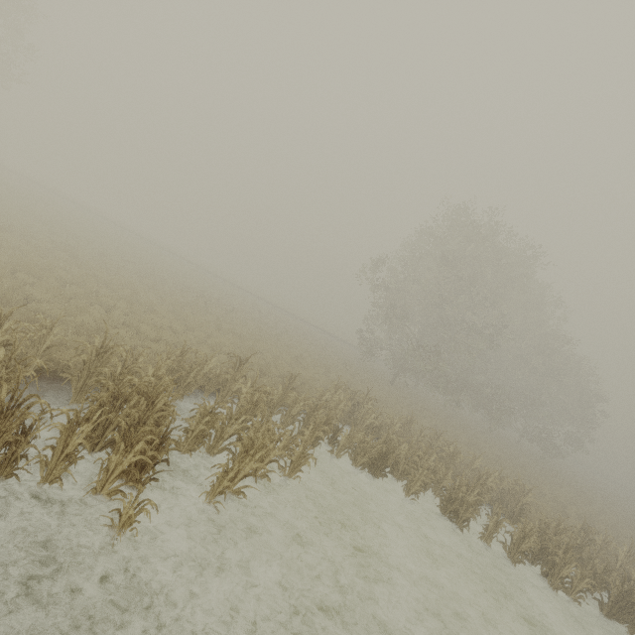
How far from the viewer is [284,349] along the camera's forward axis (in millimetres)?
21609

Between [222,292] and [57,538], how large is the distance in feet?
92.0

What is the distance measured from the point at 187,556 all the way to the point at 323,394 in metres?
7.93

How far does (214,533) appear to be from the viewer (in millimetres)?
6469

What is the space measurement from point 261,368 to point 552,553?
41.7 feet

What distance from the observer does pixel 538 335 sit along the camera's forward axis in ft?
100

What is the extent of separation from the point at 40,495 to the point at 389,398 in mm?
21129

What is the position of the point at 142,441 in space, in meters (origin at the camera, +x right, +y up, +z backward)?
(-3.13, -2.21, -5.68)

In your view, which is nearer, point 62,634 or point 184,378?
point 62,634

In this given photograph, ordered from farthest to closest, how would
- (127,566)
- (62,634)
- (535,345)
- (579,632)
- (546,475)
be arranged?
(535,345) → (546,475) → (579,632) → (127,566) → (62,634)

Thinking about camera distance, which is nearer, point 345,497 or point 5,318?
point 5,318

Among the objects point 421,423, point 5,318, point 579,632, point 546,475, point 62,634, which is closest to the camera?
point 62,634

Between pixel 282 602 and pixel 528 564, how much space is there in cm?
1017

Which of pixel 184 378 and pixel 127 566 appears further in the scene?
pixel 184 378

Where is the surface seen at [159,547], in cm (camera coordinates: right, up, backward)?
(-279, -405, -560)

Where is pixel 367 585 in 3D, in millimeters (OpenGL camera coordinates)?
(1156, -6195, -7328)

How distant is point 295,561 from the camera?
696 cm

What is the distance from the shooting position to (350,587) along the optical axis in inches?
277

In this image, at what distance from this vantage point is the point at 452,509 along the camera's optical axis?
36.7ft

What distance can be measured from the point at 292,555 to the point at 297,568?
289 millimetres

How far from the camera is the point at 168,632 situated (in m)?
4.59

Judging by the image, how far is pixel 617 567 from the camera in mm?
12867
